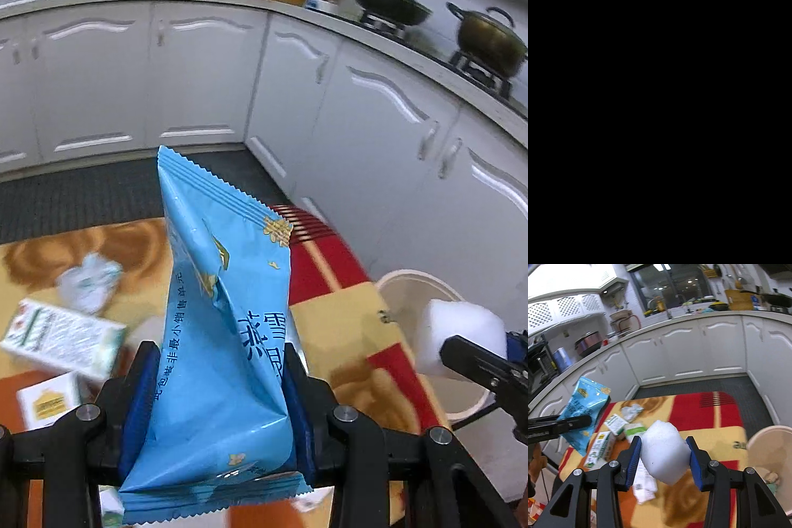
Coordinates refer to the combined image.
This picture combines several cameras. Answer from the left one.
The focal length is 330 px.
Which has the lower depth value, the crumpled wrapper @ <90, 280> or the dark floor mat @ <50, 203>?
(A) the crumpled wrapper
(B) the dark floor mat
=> (A)
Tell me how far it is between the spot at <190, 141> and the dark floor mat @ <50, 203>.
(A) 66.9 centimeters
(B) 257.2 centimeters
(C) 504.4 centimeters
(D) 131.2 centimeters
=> (A)
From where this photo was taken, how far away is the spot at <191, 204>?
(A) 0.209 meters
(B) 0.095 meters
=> (B)
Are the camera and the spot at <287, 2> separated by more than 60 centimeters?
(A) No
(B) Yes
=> (B)
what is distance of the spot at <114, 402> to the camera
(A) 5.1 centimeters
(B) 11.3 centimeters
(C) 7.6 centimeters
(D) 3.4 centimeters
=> (C)
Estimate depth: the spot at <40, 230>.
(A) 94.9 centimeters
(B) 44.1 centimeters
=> (A)
